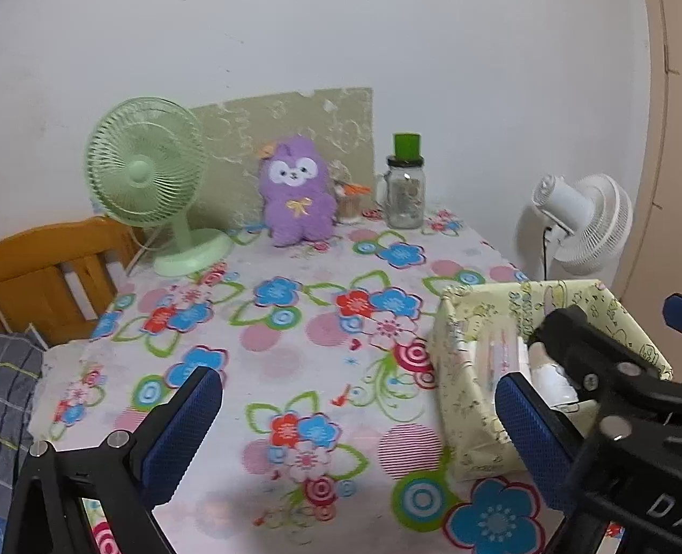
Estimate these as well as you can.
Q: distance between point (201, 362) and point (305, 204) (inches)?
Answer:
13.6
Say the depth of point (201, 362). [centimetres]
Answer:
37.5
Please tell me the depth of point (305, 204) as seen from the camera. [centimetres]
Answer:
60.1
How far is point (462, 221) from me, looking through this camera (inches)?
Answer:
26.4
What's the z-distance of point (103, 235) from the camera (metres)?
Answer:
0.625
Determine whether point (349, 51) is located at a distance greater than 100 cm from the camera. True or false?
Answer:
false
